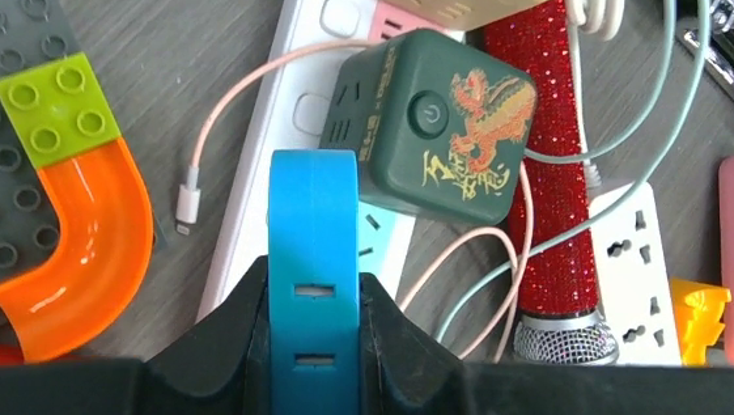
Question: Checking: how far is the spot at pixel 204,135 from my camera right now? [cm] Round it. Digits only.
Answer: 22

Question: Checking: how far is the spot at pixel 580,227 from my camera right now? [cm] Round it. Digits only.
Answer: 28

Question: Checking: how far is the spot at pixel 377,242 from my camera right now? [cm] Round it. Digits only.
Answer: 24

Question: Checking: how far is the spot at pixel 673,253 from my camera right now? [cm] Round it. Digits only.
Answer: 37

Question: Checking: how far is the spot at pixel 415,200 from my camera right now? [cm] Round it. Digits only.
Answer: 19

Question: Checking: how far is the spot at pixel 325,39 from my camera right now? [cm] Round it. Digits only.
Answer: 23

